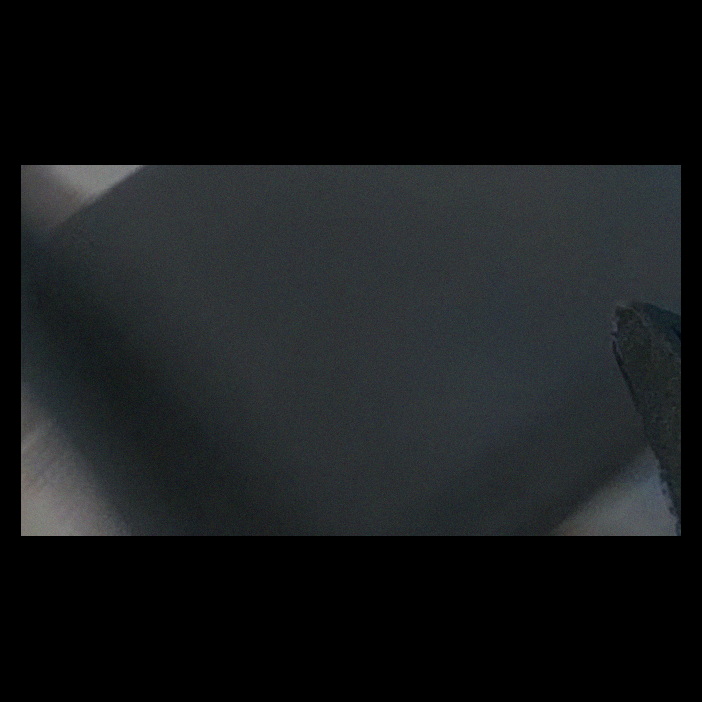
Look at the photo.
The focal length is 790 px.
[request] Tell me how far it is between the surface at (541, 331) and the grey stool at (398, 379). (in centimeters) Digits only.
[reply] 7.0
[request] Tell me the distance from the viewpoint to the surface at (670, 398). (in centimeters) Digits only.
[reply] 10.6
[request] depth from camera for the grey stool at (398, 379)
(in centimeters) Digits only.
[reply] 37.8
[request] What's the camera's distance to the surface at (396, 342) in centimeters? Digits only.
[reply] 39.3
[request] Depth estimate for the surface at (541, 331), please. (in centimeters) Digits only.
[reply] 38.0
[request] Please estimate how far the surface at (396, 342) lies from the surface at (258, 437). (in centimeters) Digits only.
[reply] 8.2
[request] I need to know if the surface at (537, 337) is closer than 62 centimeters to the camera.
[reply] Yes.
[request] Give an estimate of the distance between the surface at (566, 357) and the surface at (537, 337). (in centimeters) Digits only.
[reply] 1.8
